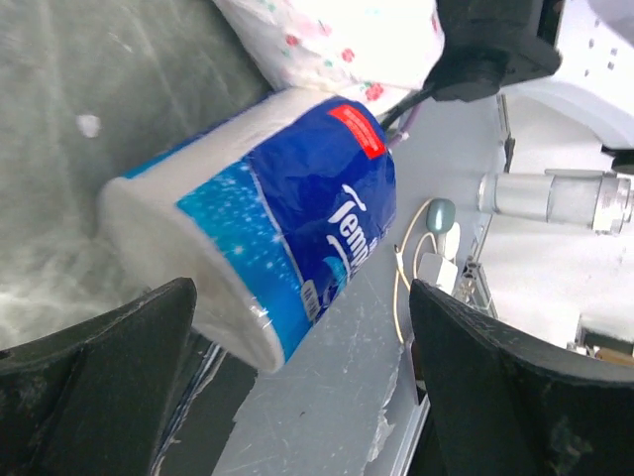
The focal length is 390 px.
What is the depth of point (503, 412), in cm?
8.5
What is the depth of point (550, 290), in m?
1.500
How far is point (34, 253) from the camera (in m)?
0.173
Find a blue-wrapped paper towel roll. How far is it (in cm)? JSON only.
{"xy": [267, 208], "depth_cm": 15.4}
